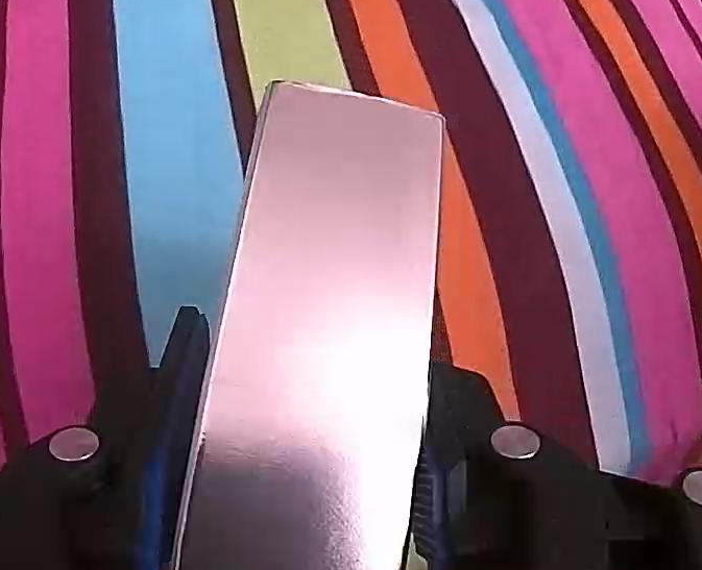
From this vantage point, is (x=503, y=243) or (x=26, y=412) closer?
(x=26, y=412)

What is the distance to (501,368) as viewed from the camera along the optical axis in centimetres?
17.5

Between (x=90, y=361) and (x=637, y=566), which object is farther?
(x=90, y=361)

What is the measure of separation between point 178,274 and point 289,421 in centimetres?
8.8

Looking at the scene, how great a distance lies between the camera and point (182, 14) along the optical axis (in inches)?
7.14

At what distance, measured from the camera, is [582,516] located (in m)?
0.069

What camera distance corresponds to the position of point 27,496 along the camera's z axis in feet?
0.216

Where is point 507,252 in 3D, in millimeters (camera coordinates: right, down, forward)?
(45, -8, 182)

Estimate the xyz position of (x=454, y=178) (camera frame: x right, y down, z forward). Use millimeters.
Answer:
(30, -31, 185)

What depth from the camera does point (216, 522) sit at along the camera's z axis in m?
0.075

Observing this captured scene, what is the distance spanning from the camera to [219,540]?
0.075 metres

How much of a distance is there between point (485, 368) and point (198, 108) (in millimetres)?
108

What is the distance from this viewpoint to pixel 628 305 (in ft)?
0.618

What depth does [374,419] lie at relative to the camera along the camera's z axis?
0.083 meters

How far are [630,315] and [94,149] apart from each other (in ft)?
0.545

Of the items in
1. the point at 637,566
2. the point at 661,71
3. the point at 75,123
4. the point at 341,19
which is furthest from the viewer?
the point at 661,71

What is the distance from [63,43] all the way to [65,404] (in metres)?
0.106

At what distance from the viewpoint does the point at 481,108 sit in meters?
0.195

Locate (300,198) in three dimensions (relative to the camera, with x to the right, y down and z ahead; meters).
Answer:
(-0.007, -0.013, 0.092)

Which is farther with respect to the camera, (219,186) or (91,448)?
(219,186)

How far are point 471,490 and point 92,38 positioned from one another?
165mm

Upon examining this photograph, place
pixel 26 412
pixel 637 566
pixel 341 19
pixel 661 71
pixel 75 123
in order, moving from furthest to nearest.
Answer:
1. pixel 661 71
2. pixel 341 19
3. pixel 75 123
4. pixel 26 412
5. pixel 637 566

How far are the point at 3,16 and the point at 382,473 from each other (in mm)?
177
